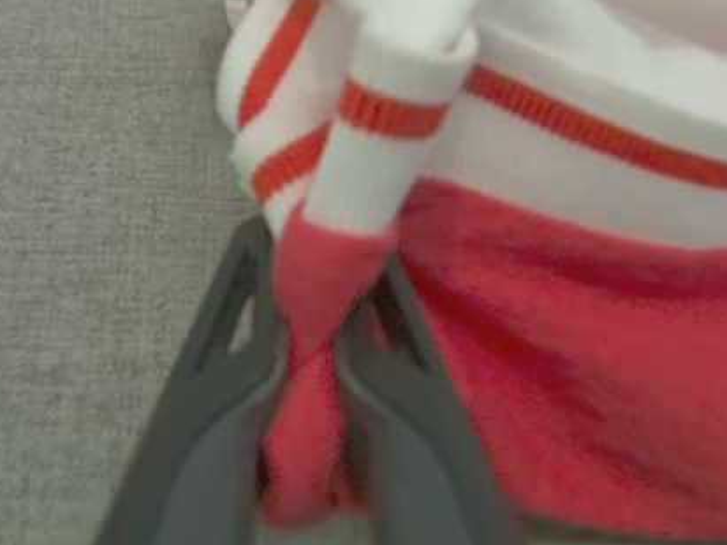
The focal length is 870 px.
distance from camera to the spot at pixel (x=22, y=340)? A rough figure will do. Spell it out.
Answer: five inches
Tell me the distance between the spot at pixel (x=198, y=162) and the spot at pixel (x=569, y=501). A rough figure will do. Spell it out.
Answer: three inches
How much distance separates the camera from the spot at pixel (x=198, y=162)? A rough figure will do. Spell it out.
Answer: six inches
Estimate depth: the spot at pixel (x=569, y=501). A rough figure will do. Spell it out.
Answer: five inches
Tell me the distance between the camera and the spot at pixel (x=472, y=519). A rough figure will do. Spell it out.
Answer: three inches
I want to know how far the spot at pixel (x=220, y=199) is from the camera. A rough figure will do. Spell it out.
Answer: six inches
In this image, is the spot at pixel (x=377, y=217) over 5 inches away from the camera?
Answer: nope
